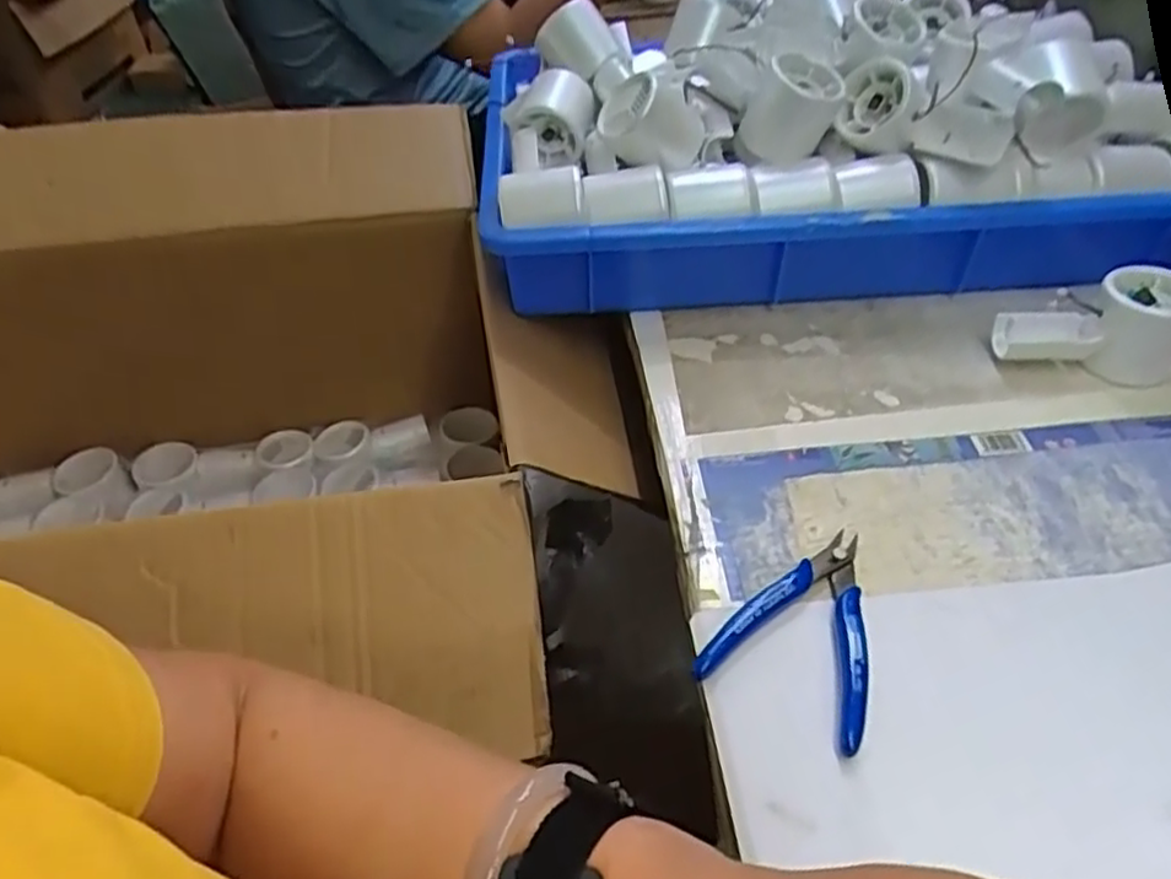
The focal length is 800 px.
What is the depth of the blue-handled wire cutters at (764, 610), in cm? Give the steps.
Edge pixels: (843, 529), (843, 758)
True size ~ 11.5 cm
Apparent size = 758 - 529 = 229 px
Distance from the camera = focal length * true size / apparent size = 800 * 11.5 / 229 = 40.2 cm
